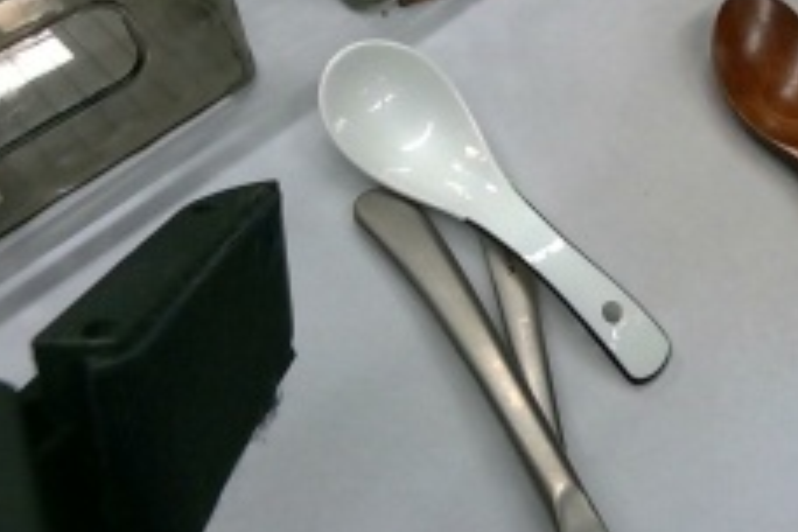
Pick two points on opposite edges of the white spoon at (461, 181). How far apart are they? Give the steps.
Physical size ≈ 13.5 cm
Endpoints: (336, 56), (652, 372)
Size in the image = √((652 - 336)² + (372 - 56)²) = 447 px
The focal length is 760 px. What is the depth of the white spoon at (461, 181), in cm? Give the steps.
Depth = focal length · physical size / size in the image = 760 · 13.5 / 447 = 23.0 cm
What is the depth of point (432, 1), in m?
0.285
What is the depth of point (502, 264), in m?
0.223
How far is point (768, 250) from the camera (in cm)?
23.5
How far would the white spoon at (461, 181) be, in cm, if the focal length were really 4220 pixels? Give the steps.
Depth = focal length · physical size / size in the image = 4220 · 13.5 / 447 = 127.4 cm
